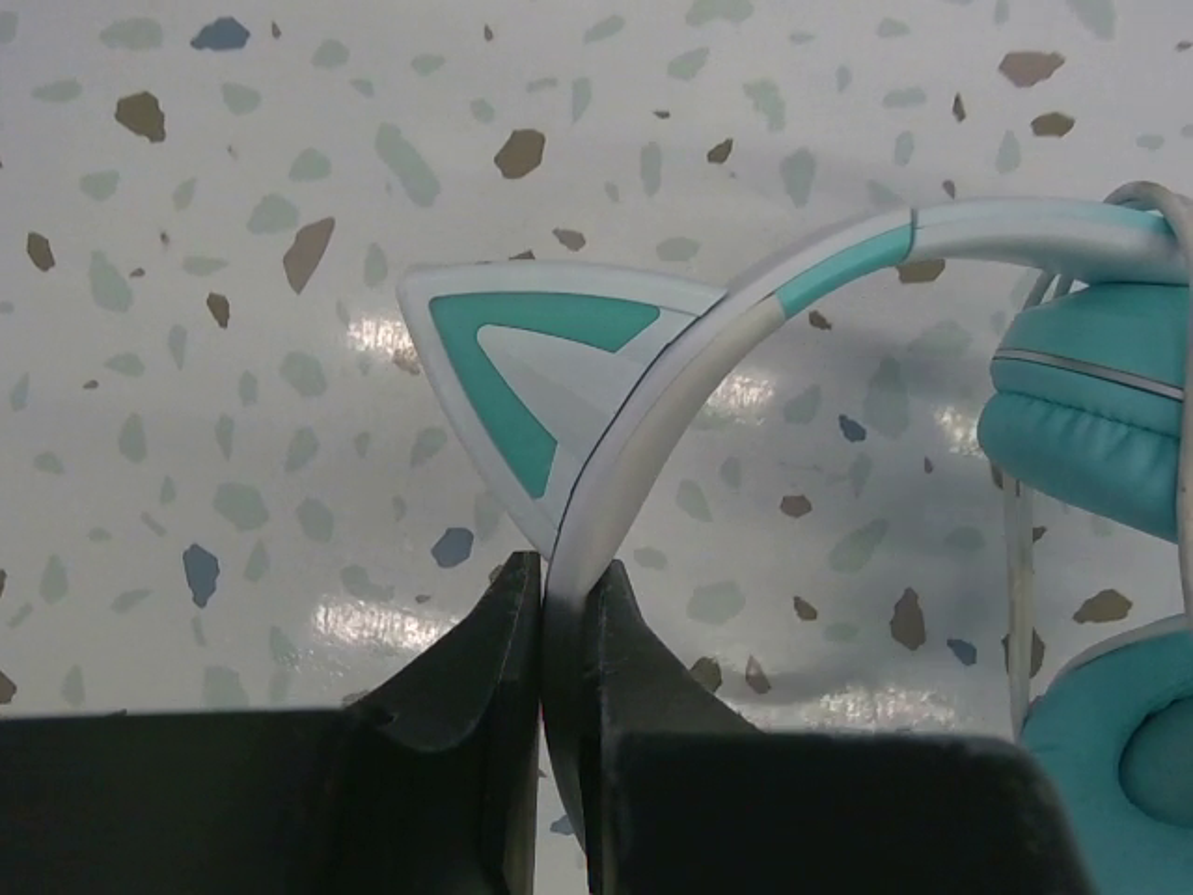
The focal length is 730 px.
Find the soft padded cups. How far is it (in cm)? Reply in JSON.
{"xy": [1102, 418], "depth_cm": 11.7}
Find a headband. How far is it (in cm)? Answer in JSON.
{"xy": [746, 319], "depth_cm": 11.2}
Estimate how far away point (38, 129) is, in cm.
24.7
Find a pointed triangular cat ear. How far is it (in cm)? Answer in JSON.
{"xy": [511, 366], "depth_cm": 11.8}
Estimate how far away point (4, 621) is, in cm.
25.2
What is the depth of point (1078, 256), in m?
0.12
